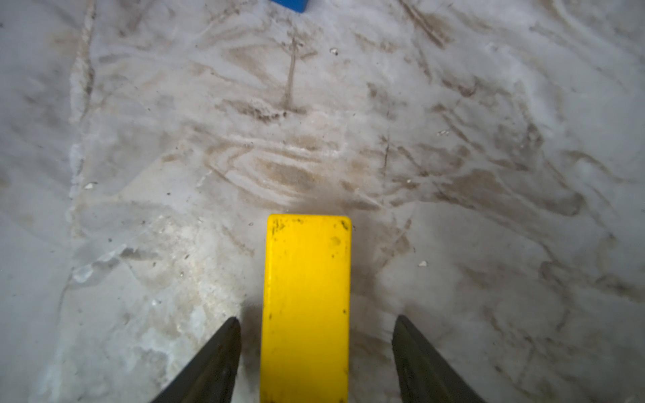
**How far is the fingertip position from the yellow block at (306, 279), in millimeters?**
Around 26 mm, I'd say.

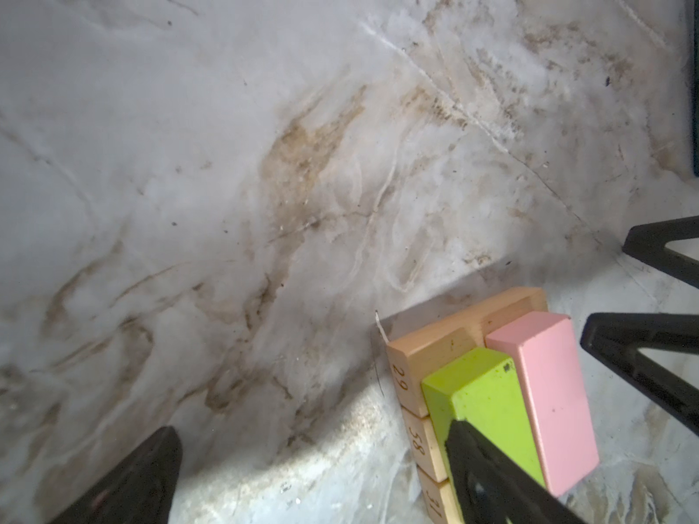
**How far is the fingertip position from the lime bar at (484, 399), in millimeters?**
Around 60 mm, I'd say.

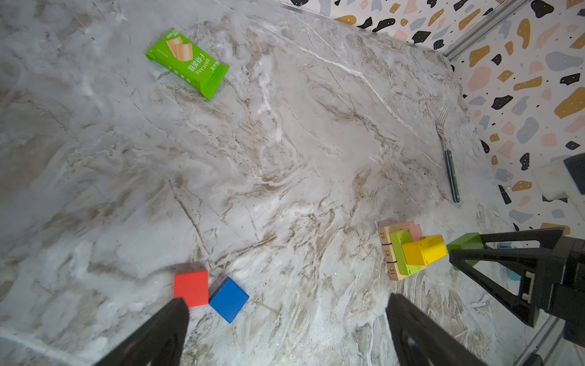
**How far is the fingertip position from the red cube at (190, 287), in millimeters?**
Around 147 mm, I'd say.

